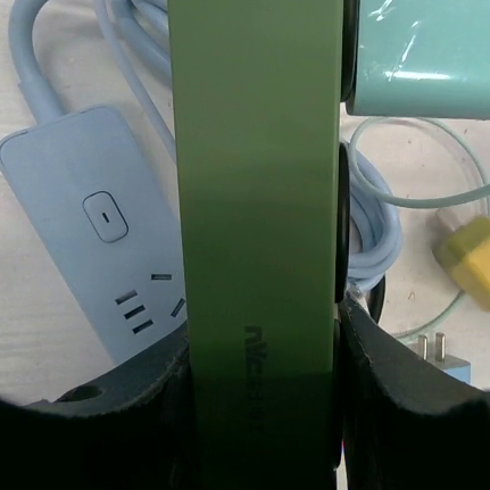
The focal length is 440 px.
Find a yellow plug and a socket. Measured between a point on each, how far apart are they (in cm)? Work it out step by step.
Yellow plug: pixel (478, 255), depth ≈ 22.4 cm
Socket: pixel (86, 187), depth ≈ 15.5 cm
Difference across the image ≈ 16.6 cm
Depth difference = 22.4 − 15.5 = 6.9 cm
Total distance = √(difference across the image² + depth difference²) = √(16.6² + 6.9²) = 18.0 cm
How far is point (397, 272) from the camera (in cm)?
24.8
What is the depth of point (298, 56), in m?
0.07
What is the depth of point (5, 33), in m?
0.17
